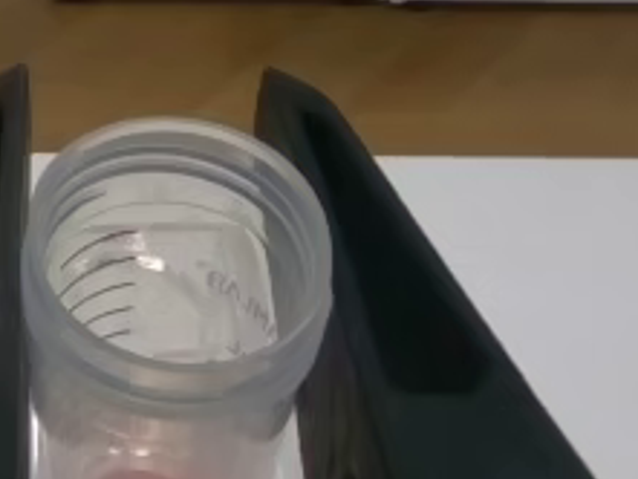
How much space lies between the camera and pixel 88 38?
4.823 ft

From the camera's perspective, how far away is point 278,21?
160.0 cm

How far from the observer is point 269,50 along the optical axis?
1534mm

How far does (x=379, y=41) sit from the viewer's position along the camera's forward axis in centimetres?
161.1

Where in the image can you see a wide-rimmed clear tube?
(180, 318)

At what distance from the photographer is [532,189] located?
0.296m

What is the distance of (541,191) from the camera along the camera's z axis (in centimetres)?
29.7

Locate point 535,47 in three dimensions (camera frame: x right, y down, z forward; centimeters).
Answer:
(35.0, -32.5, 168.0)

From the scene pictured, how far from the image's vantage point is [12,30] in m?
1.445

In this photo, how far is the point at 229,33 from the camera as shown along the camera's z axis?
5.074ft
